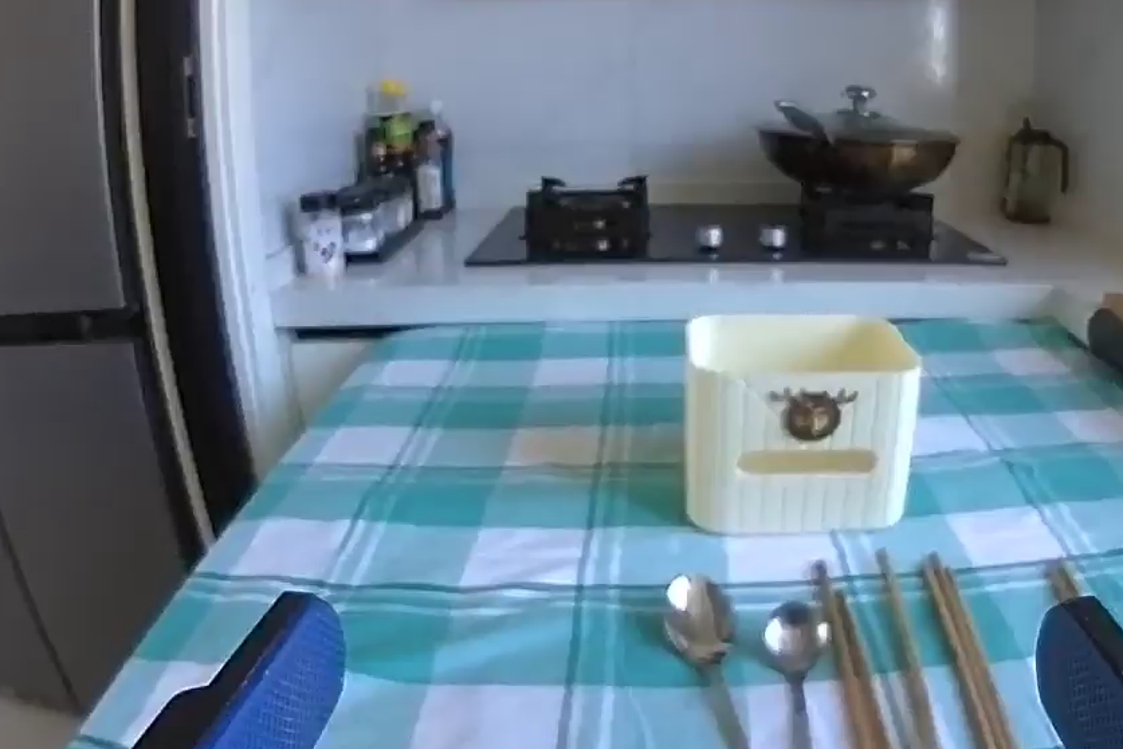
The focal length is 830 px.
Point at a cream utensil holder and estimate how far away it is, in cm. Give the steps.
Location: (800, 407)
Edges: (684, 424), (914, 424)
Apparent size = 914 - 684 = 230 px
Real size: about 15.8 cm
Distance from the camera = focal length * real size / apparent size = 830 * 15.8 / 230 = 57.0 cm
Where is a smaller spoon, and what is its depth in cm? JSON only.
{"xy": [793, 638], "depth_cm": 45.0}
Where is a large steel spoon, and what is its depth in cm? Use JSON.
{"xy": [695, 607], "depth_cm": 47.3}
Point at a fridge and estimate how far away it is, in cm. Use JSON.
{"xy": [39, 462], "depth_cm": 98.0}
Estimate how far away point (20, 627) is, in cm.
109.3
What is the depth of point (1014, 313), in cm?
102.3
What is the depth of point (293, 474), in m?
0.649
